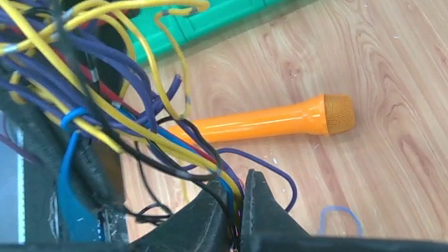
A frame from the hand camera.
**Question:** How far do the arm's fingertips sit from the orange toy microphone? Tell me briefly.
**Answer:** My estimate: 10 inches.

